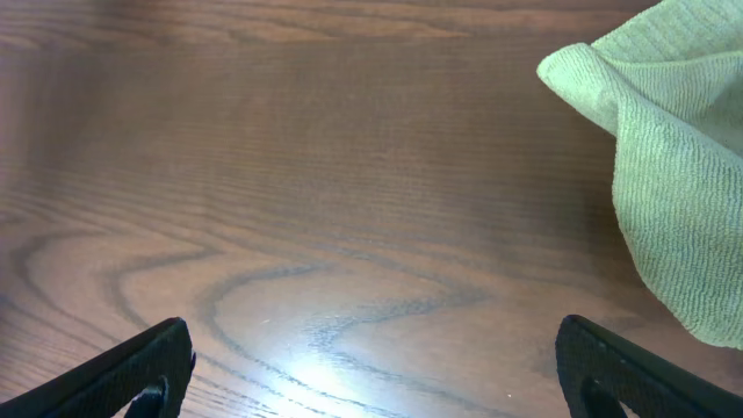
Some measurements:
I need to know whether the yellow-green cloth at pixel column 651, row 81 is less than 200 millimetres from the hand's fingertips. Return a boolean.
False
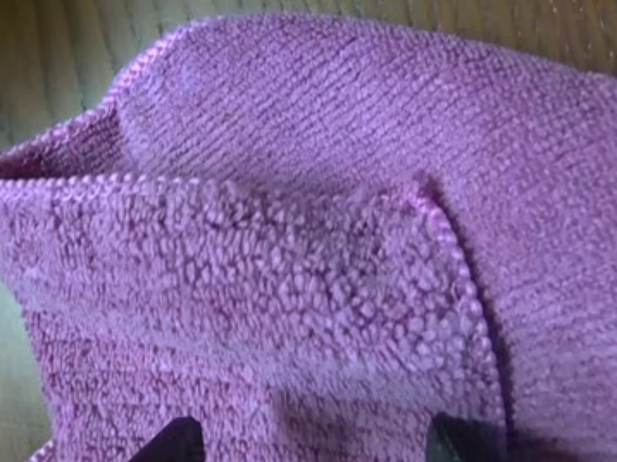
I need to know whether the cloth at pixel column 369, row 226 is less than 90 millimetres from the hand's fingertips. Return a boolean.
True
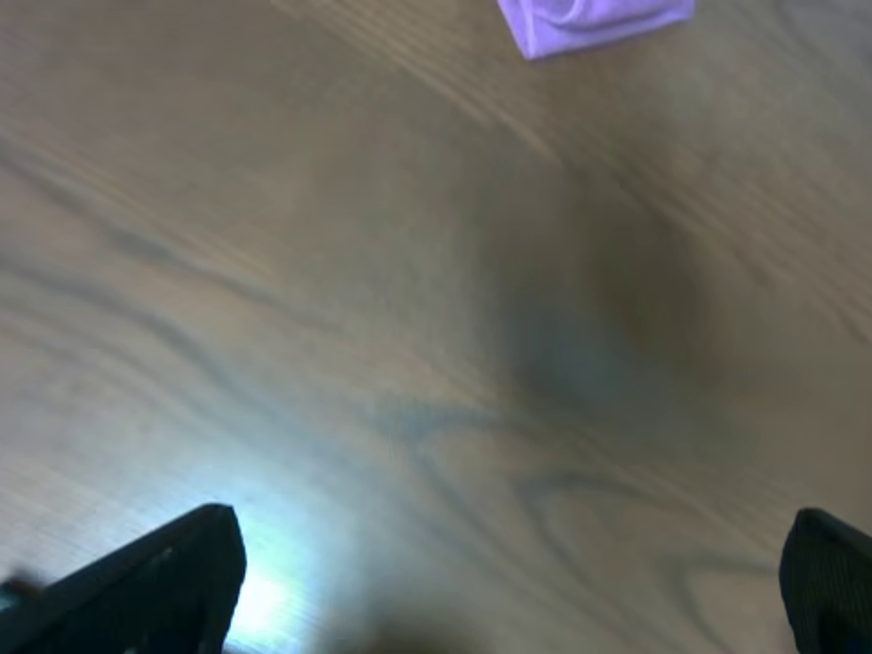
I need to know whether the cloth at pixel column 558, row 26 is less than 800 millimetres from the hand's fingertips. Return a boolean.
True
